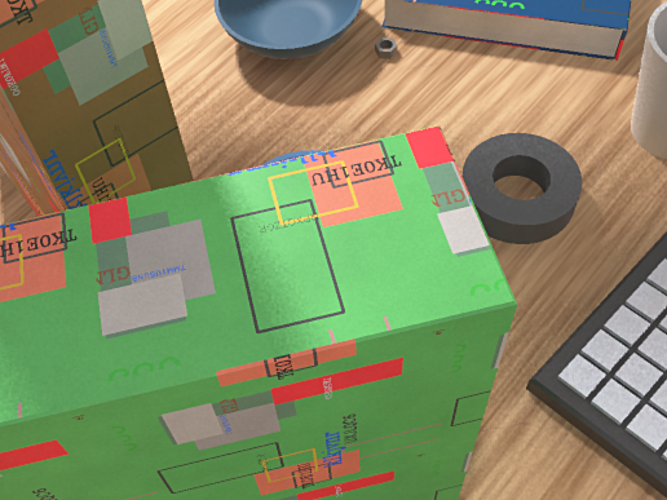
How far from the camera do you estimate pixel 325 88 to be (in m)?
0.548

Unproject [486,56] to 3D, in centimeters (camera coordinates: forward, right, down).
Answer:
(55.8, 10.1, -12.8)

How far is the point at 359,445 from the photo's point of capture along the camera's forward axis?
10.36 inches

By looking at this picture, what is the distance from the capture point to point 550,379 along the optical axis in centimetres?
41.6

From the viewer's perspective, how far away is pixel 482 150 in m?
0.490

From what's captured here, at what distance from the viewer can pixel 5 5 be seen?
23.6 cm

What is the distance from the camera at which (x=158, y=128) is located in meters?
0.312

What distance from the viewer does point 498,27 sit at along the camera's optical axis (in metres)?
0.554

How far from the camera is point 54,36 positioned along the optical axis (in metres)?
0.254

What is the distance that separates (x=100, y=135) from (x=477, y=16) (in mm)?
330

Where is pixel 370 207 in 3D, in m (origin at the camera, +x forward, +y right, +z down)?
(0.224, 0.010, -0.011)

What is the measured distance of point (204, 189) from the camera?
229mm

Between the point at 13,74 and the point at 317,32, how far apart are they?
343 millimetres

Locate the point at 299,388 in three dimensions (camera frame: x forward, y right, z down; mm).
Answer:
(217, -9, 36)
